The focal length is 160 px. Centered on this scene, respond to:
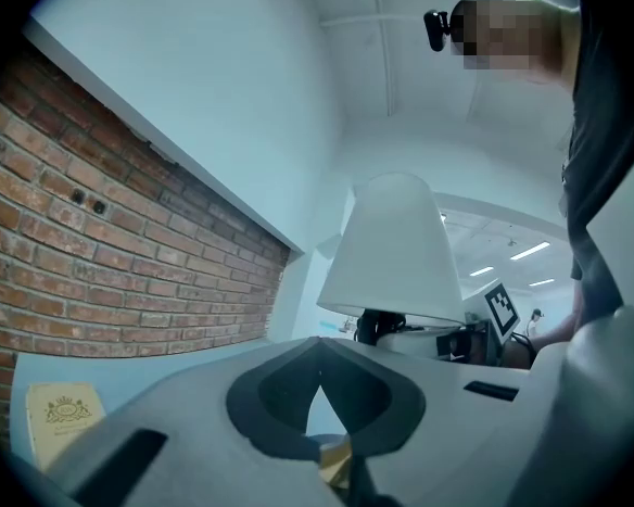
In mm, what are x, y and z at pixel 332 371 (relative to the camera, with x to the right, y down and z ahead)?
(10, 74, 88)

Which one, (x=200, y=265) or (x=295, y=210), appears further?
(x=295, y=210)

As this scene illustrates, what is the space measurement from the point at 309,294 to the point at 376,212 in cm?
115.4

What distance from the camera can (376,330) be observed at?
0.156 meters

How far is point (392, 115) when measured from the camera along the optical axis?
148.5 cm

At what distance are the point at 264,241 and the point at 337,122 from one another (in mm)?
1400

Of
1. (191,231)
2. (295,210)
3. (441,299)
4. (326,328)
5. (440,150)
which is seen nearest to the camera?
(441,299)

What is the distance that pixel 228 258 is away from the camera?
73.3cm

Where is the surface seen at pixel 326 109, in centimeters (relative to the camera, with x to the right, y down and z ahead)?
(7.5, -121.0, 111.6)

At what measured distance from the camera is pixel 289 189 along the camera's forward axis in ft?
2.918

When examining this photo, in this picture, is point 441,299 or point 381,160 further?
point 381,160

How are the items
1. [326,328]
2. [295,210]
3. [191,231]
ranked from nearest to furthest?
1. [191,231]
2. [295,210]
3. [326,328]

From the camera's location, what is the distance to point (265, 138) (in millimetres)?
634

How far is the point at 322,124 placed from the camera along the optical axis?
1118mm

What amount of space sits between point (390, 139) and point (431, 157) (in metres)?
0.459

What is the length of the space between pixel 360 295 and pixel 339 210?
3.829ft

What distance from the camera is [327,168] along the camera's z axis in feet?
4.403

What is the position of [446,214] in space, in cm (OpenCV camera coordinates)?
(253.3, -77.6, 267.7)

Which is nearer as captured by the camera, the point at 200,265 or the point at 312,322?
the point at 200,265

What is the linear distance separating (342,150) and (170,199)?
1604 millimetres

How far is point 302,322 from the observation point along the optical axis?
1192 millimetres

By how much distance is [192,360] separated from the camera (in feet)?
1.641

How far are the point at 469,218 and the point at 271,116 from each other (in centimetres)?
375.2
